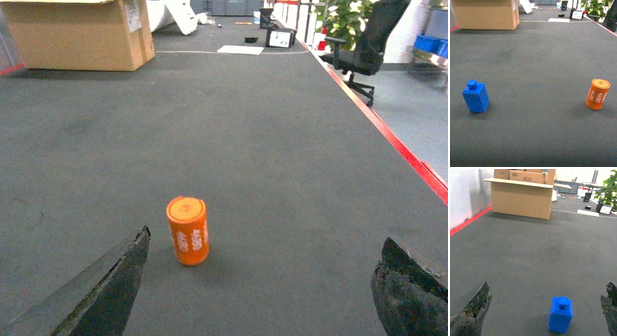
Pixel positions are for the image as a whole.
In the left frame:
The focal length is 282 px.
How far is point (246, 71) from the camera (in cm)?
110.2
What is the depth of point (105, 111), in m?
0.785
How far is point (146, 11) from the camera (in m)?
1.177
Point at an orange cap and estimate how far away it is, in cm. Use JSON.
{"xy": [188, 229], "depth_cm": 32.1}
